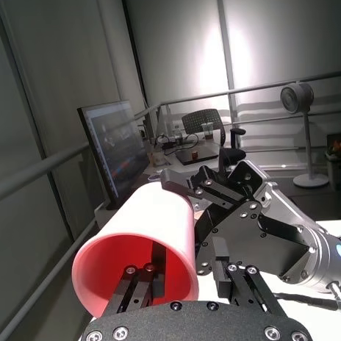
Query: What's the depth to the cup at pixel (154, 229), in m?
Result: ~0.146 m
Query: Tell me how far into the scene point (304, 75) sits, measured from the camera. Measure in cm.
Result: ~293.1 cm
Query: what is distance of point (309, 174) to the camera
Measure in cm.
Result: ~298.3 cm
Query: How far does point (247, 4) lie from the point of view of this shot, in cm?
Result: ~281.8 cm
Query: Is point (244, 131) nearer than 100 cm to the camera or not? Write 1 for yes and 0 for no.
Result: 0
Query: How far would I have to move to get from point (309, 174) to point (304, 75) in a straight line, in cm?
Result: ~102.1 cm
